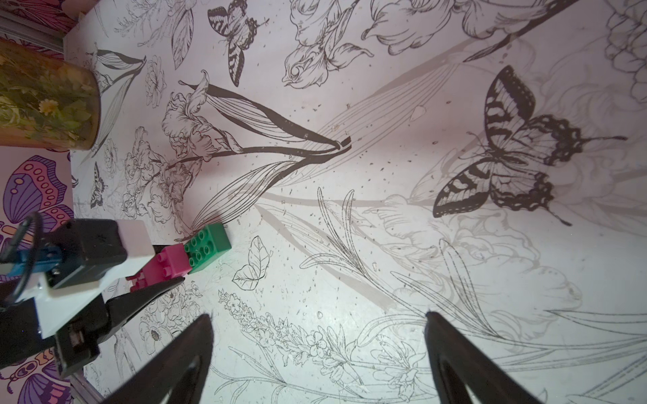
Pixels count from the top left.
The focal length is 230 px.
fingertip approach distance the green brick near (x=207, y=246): 13.4 centimetres
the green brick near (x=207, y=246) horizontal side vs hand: Left
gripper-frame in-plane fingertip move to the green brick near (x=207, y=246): Left 12.1 centimetres / down 6.5 centimetres
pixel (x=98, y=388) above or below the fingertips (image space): Below
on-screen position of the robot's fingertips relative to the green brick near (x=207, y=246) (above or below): Below
